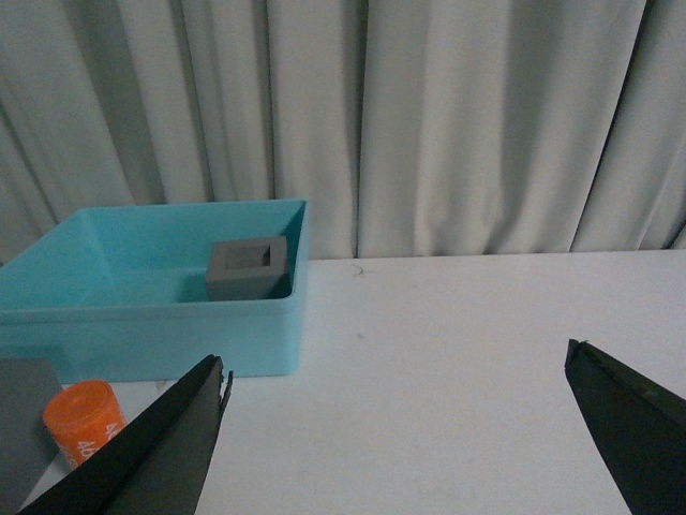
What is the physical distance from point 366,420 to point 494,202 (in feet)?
1.198

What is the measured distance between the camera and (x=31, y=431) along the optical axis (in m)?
0.337

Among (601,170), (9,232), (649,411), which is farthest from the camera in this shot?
(9,232)

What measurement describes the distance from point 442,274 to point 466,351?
153 mm

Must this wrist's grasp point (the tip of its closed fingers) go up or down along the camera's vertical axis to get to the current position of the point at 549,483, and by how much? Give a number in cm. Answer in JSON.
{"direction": "down", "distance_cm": 15.2}

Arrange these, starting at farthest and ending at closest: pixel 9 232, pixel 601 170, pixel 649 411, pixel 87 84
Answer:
1. pixel 9 232
2. pixel 601 170
3. pixel 87 84
4. pixel 649 411

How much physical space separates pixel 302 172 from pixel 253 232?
0.109 meters

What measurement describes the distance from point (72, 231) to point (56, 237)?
0.030 meters

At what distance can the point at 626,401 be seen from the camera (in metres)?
0.081

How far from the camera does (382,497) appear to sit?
0.330 meters

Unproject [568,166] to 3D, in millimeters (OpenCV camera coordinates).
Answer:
(292, -124, 550)

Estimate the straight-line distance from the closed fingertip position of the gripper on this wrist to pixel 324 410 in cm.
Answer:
32.6

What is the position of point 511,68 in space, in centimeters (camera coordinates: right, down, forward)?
(19.8, -22.9, 49.9)

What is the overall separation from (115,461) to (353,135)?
518 millimetres

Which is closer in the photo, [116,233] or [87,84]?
[87,84]

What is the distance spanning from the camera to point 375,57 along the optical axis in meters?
0.477

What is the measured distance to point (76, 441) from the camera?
0.303 metres

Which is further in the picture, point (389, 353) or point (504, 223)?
point (504, 223)

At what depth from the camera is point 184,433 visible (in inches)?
3.14

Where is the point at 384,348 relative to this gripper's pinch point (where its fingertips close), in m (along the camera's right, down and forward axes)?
(0.037, 0.072, 0.373)

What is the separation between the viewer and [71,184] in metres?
0.561

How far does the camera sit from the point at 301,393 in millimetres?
422

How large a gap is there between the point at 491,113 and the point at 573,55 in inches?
4.05

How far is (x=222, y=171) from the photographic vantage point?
1.837 ft

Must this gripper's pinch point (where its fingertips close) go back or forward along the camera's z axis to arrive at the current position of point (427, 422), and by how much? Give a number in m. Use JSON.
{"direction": "forward", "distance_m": 0.288}

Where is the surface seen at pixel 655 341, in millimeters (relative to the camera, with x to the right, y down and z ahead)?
(346, 88, 469)
